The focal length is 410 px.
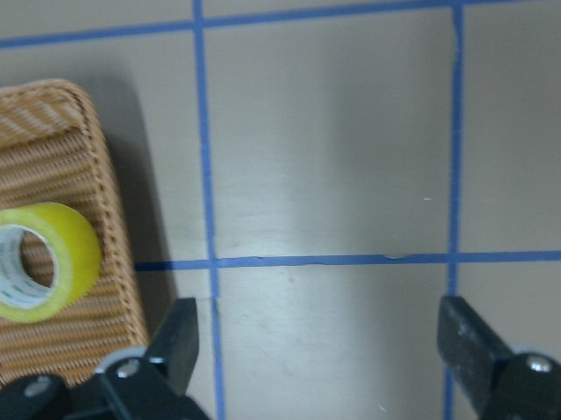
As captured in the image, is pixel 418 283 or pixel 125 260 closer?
pixel 125 260

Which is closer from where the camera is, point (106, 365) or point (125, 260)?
point (106, 365)

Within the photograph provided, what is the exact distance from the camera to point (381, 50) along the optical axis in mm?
380

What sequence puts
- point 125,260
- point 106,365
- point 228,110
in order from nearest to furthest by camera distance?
point 106,365 → point 125,260 → point 228,110

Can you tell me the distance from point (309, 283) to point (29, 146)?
0.318m

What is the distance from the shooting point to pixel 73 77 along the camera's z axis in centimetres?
42.1

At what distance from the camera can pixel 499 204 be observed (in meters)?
0.387

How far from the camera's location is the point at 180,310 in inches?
5.25

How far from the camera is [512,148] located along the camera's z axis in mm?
378

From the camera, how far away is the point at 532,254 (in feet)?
1.279

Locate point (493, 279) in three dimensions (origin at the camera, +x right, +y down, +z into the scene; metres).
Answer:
(0.207, 0.068, 0.398)

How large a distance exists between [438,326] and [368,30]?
0.315 m

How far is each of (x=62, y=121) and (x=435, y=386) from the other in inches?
17.82

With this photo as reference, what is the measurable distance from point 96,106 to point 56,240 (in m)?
0.141

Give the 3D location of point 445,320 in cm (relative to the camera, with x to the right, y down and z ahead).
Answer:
(5.5, 3.7, 13.7)

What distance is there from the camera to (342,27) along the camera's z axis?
1.253ft

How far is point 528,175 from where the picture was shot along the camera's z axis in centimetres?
38.0

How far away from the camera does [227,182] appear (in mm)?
417

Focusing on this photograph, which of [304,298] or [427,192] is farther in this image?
[304,298]

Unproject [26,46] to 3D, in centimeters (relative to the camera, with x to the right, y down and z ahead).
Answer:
(-25.9, -16.7, 42.2)

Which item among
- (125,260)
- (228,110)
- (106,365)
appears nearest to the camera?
(106,365)

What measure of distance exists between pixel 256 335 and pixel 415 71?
1.006 feet

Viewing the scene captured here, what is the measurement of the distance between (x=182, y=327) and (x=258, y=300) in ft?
1.023
